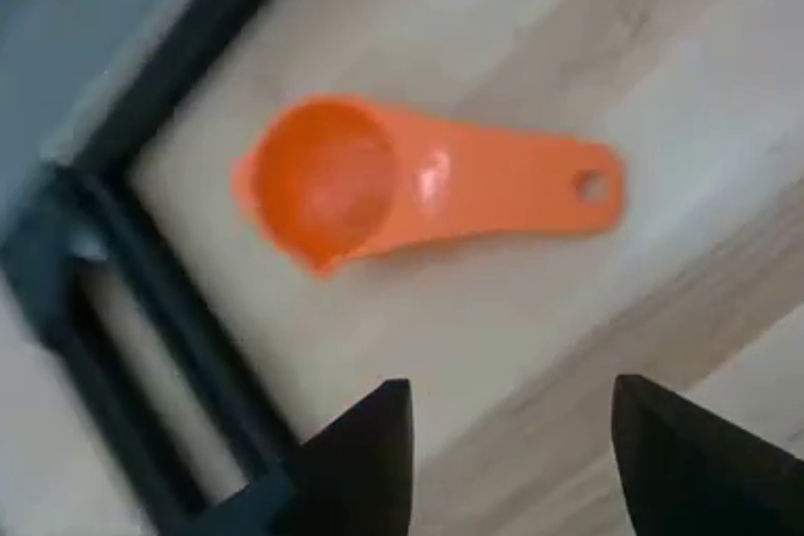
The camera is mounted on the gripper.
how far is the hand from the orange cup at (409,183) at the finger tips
136mm
